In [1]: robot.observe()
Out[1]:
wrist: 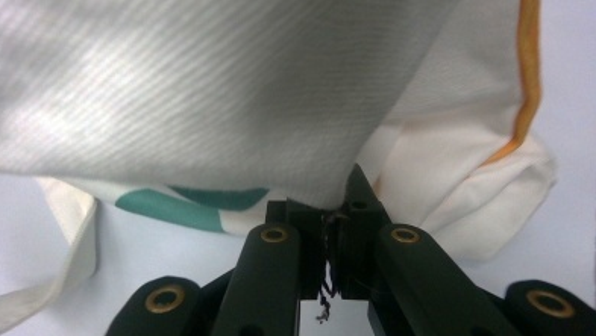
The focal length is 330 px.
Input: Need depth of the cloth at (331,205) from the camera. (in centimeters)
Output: 8.6 cm.
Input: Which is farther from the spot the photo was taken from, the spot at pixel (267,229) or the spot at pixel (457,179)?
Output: The spot at pixel (457,179).
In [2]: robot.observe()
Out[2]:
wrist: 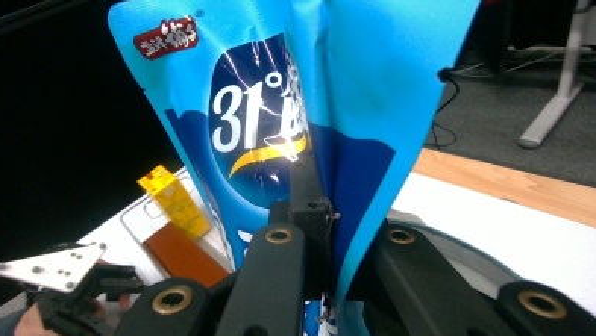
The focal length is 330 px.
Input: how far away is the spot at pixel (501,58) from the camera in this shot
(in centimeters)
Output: 165.8 cm.
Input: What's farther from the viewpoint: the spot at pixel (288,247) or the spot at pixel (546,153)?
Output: The spot at pixel (546,153).
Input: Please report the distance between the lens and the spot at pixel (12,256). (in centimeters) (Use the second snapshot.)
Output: 116.4 cm.
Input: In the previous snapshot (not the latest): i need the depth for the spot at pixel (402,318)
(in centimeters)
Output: 6.7 cm.
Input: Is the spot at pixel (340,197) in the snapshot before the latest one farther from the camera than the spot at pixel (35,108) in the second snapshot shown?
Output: No.
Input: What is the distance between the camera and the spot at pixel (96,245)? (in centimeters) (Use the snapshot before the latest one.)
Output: 17.7 cm.
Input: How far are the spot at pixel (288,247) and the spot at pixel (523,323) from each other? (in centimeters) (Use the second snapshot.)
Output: 4.1 cm.
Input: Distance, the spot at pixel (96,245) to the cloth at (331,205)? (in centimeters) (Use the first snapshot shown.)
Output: 15.4 cm.
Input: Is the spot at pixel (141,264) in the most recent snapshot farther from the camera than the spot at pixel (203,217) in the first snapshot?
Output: Yes.
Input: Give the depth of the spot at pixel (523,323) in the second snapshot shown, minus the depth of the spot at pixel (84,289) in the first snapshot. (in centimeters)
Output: -11.3 cm.
